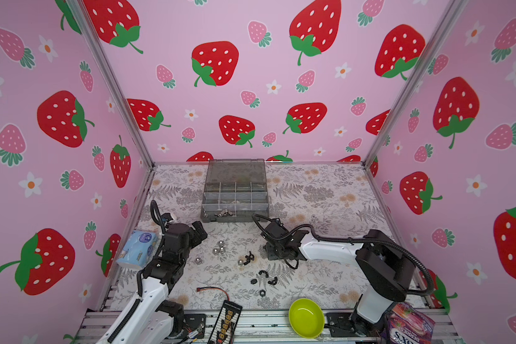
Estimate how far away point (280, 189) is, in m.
1.12
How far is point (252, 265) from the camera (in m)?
0.89
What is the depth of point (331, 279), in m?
0.85
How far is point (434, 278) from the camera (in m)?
0.82
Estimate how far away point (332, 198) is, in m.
1.09
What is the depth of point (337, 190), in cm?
112.5
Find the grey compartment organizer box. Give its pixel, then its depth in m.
(237, 191), 1.121 m
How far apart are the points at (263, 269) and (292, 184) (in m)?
0.46
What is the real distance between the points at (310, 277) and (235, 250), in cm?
30.5
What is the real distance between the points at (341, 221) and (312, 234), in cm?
45.9
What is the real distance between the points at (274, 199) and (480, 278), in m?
0.72
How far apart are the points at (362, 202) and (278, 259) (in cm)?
53.9
